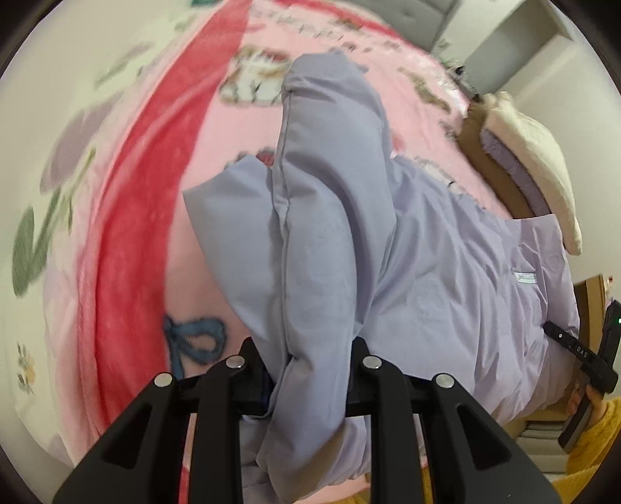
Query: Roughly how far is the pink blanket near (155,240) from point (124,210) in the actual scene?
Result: 2.2 inches.
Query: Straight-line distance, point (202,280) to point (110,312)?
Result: 4.2 inches.
